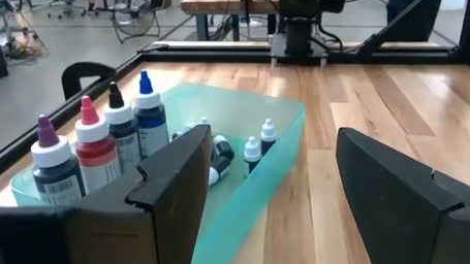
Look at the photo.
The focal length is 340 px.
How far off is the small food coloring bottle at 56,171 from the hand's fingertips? about 23.9 centimetres
